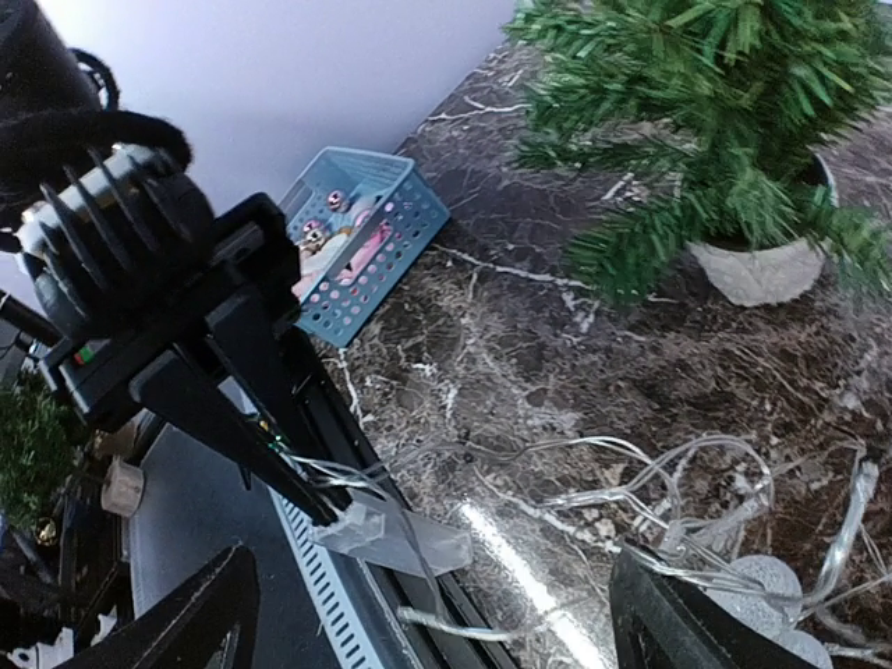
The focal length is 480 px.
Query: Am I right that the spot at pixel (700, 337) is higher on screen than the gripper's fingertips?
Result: yes
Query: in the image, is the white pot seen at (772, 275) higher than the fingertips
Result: yes
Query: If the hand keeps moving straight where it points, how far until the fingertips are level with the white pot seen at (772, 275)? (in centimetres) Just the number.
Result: 15.1
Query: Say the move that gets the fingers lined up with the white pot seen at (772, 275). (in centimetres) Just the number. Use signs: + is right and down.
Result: (18.9, -2.3)
